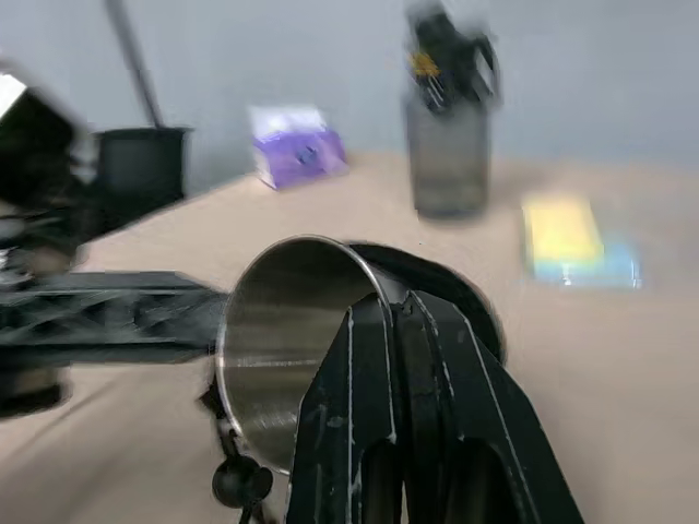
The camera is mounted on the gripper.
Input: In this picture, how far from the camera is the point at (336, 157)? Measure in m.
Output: 0.652
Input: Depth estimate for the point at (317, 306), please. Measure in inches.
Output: 5.3
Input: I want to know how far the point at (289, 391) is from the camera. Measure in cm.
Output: 13.0
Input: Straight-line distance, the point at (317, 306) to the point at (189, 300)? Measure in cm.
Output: 4.1
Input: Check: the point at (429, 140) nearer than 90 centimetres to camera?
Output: yes
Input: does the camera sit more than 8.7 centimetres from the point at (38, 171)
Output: yes
